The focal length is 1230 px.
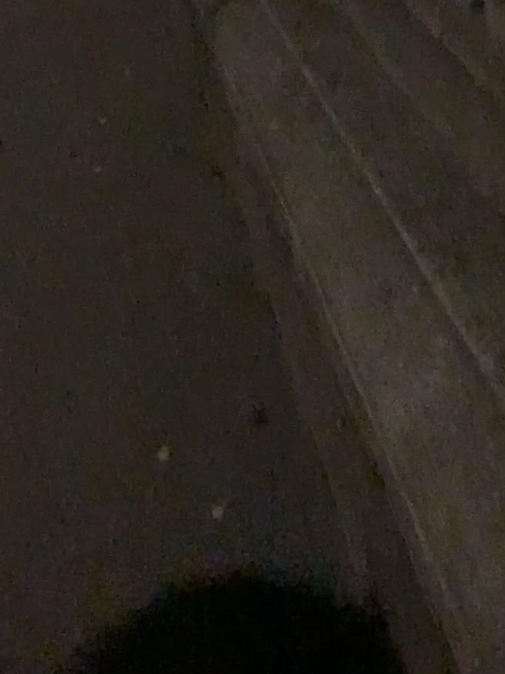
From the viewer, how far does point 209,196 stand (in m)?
2.83

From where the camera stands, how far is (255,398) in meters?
2.20

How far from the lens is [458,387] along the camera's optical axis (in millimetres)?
1328

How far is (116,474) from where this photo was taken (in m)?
2.08

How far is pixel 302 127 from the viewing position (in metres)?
2.07

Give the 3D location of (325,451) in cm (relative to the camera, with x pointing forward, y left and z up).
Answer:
(192, -11, -17)

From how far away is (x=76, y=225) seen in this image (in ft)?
9.15

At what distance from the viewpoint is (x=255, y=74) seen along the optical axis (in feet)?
7.95

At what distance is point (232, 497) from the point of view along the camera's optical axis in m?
2.00

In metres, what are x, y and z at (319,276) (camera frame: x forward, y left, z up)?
(1.78, -0.10, 0.09)

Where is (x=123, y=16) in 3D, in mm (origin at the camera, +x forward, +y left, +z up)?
(3881, 419, 1027)

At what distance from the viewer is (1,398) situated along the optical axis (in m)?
2.29
